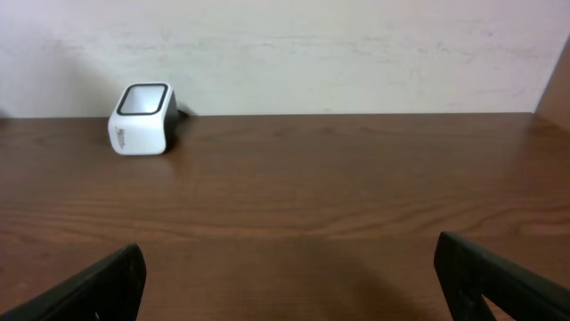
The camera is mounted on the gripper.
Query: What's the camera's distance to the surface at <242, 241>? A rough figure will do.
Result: The camera sees the surface at <242, 241> at a depth of 31 centimeters.
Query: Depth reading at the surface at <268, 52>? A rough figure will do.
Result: Seen from the camera, the surface at <268, 52> lies at a depth of 54 centimeters.
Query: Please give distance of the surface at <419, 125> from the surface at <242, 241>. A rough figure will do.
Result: Going straight from the surface at <419, 125> to the surface at <242, 241> covers 42 centimeters.
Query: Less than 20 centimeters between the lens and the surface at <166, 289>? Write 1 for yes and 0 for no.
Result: 0
